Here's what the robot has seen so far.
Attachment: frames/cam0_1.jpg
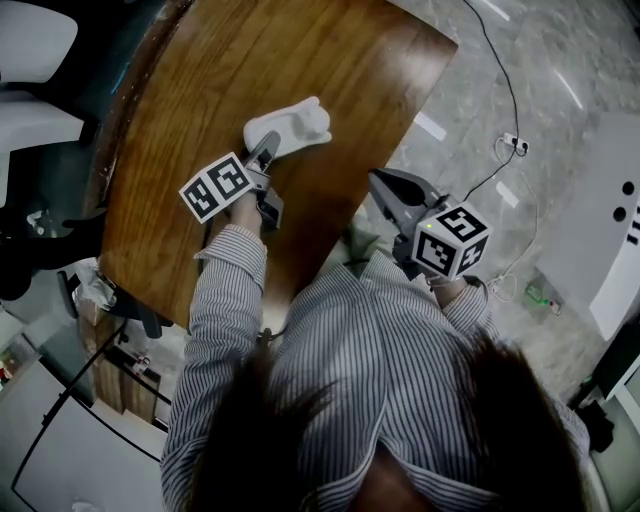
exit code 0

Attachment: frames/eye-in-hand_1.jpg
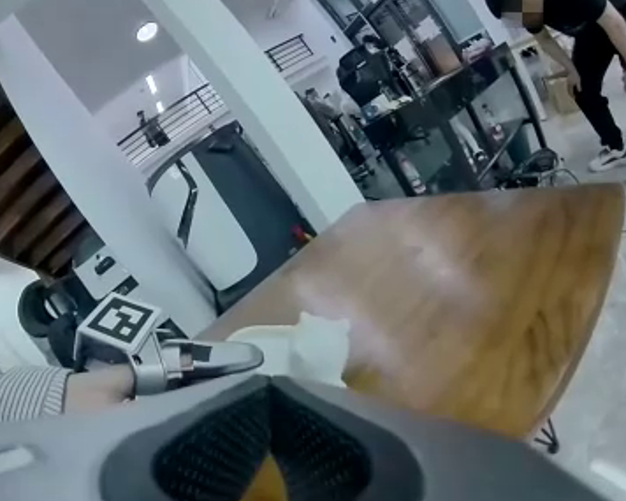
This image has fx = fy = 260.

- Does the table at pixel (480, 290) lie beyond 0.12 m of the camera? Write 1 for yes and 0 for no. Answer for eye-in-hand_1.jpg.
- 1
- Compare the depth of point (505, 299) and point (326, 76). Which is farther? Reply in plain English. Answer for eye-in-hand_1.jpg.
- The farther one is point (326, 76).
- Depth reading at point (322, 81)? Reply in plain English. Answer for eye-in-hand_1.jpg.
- Point (322, 81) sits about 6.04 m away.
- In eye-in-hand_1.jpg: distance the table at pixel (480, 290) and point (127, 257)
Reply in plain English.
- Close to 1.30 m.
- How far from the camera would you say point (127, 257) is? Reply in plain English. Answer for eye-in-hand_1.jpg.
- Its depth is about 1.05 m.
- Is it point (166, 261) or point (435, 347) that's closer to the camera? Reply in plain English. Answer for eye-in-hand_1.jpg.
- The nearer one is point (435, 347).
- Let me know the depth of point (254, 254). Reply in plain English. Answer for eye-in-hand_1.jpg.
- Roughly 1.46 m.
